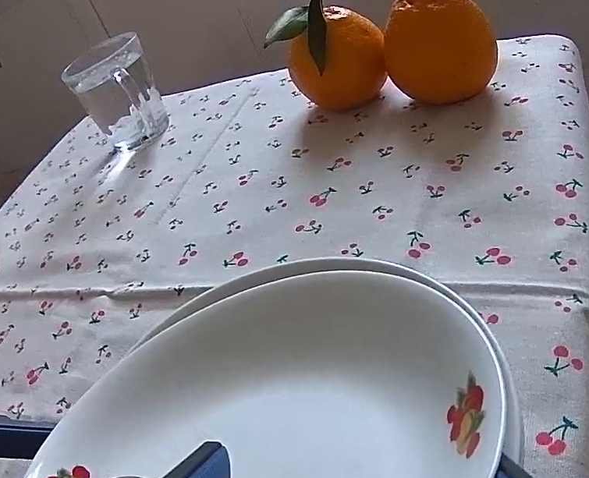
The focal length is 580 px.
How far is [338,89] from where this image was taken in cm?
41.5

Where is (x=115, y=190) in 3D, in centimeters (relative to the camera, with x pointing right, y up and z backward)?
(-15.5, 4.5, -48.9)

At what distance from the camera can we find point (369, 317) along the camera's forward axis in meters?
0.180

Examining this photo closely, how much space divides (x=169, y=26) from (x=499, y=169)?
1.166 m

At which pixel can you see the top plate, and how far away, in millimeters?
[310,412], 180 millimeters

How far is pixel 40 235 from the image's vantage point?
0.485 meters

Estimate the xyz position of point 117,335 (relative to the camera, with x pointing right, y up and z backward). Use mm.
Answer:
(-106, -55, -333)

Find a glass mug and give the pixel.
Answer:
(119, 93)

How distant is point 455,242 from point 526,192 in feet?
0.167

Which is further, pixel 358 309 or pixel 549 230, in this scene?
pixel 549 230

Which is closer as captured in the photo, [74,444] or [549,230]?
[74,444]

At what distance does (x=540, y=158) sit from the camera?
12.44 inches

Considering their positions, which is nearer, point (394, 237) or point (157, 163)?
point (394, 237)

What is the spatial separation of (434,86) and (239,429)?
11.16 inches

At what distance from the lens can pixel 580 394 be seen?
201 mm

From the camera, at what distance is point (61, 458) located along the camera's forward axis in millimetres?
175

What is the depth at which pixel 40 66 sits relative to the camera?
4.941 feet

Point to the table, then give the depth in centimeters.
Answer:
(295, 194), 37.7 centimeters

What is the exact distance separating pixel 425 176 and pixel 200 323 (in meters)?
0.183

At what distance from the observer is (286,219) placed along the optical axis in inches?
14.11
